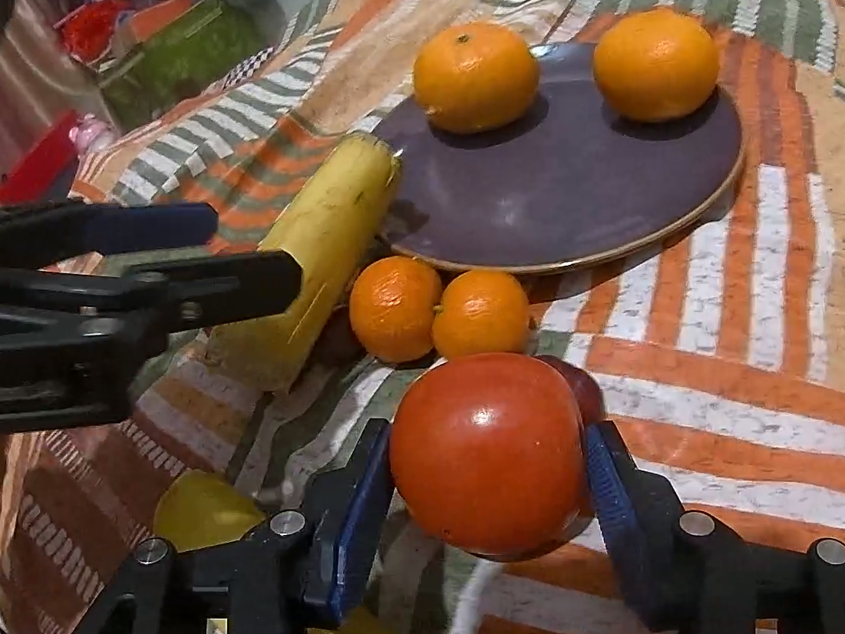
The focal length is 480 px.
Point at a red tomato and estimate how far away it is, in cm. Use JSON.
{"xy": [486, 438], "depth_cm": 9.0}
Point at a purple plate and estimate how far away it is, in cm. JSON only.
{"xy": [575, 185], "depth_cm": 19.8}
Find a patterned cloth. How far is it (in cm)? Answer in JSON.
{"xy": [844, 358], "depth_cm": 12.8}
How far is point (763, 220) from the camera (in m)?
0.159
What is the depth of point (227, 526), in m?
0.108
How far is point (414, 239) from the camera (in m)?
0.188
